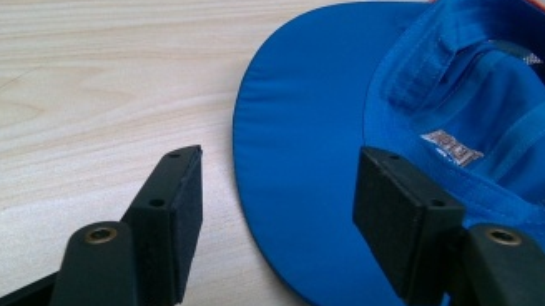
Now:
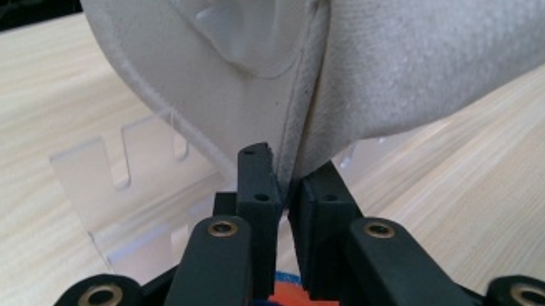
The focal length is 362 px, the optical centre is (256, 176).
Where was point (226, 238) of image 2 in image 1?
on the gripper
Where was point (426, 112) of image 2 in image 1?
out of view
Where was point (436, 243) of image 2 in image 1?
out of view
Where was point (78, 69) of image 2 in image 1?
out of view
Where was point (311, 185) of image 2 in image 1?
on the gripper
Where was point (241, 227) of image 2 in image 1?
on the gripper
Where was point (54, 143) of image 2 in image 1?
out of view
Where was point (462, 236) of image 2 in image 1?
out of view
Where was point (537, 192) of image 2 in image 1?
out of view
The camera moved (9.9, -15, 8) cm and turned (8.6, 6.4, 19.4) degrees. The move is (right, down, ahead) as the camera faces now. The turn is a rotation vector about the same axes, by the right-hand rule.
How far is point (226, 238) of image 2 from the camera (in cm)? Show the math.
Match in image 1: it moves with the camera, so can't triangulate
Depth by eye ~ 7.3 cm
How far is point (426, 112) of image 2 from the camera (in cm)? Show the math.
Match in image 1: out of view, so can't triangulate
Depth by eye ~ 8.5 cm
